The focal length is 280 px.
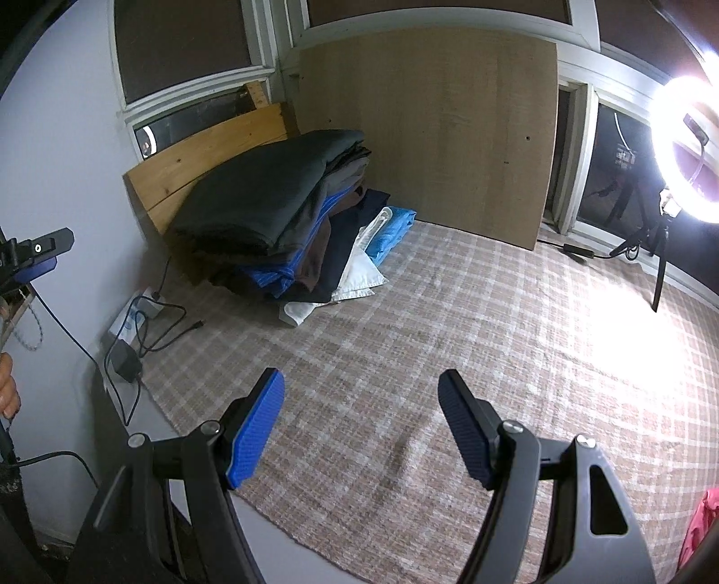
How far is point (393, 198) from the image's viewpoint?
1.845 ft

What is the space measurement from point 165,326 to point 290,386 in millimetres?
291

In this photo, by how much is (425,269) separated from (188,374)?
0.399m

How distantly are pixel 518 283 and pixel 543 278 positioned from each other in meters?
0.056

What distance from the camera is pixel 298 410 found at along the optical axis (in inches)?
11.49

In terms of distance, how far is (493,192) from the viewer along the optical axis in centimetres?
43.7

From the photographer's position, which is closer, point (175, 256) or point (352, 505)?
point (352, 505)

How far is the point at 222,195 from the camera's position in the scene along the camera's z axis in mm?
379

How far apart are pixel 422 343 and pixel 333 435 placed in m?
0.156

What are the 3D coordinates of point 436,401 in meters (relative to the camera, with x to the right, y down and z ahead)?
(0.085, 0.113, 0.282)

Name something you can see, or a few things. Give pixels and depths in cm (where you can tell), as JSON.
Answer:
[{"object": "rug", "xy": [450, 342], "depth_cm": 33.3}, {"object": "stand", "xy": [683, 148]}, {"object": "pink cloth", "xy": [701, 526]}]

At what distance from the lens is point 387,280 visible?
0.418 meters

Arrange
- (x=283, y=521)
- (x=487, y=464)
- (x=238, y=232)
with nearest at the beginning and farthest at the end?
1. (x=487, y=464)
2. (x=283, y=521)
3. (x=238, y=232)

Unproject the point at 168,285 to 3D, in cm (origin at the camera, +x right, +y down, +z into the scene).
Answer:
(-40.7, -2.8, 48.8)

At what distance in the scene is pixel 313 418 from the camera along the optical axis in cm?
28.4

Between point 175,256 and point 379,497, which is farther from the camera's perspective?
point 175,256

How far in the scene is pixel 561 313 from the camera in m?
0.333

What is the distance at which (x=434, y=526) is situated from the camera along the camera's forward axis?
187 mm
